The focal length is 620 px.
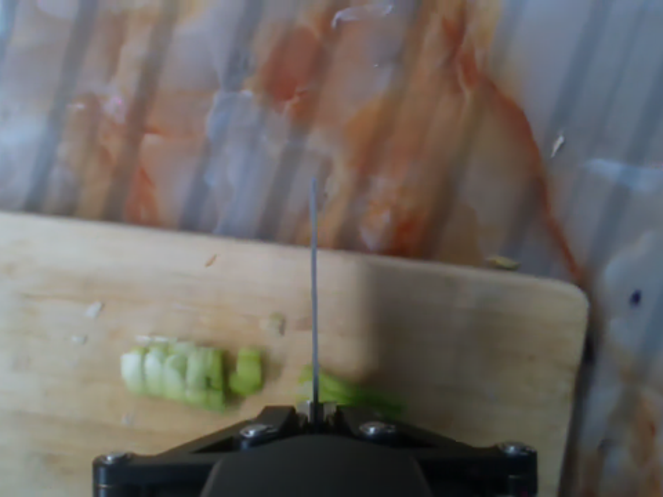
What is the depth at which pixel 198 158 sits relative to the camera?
0.316 metres

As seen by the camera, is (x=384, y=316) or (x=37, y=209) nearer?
(x=384, y=316)

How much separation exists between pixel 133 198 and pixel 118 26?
0.085 meters

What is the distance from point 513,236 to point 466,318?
48mm

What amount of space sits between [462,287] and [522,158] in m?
0.071

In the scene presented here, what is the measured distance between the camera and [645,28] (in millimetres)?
297

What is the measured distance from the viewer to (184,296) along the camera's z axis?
11.92 inches

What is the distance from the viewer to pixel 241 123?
0.313 metres

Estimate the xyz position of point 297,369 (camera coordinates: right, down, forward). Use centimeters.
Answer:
(-1.6, 5.9, 30.4)

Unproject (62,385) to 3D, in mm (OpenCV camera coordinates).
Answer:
(-133, 68, 310)

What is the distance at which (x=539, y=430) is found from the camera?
0.987 ft

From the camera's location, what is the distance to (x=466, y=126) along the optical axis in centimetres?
30.6

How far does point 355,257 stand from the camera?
302 millimetres

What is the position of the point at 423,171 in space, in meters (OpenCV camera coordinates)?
(0.046, -0.038, 0.310)

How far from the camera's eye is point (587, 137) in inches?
11.95

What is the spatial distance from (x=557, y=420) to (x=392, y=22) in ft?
0.679

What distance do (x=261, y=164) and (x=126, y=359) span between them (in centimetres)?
11.6

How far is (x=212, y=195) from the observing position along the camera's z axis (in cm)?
31.7

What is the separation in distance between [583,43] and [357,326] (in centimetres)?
17.3
